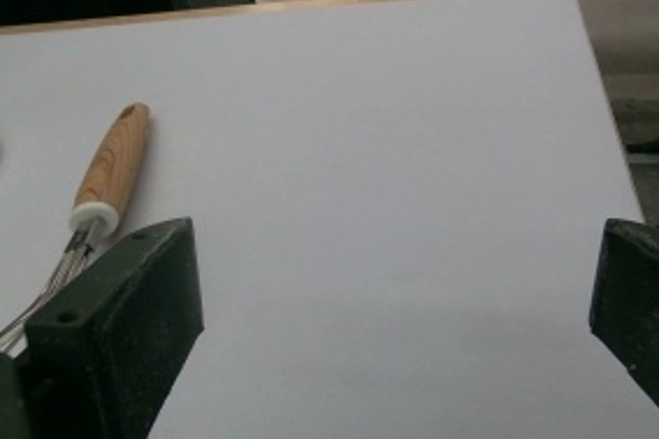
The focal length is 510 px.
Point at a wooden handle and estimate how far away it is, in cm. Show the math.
Pixel: (114, 166)
Opposite edges: (98, 151), (138, 164)
Size in the image = sqrt((138 - 98)^2 + (164 - 151)^2) = 42 px
Physical size ≈ 1.9 cm
Distance = focal length * physical size / size in the image = 510 * 1.9 / 42 = 23.1 cm
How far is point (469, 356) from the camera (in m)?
0.15
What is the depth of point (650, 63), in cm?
161.9
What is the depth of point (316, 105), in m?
0.29
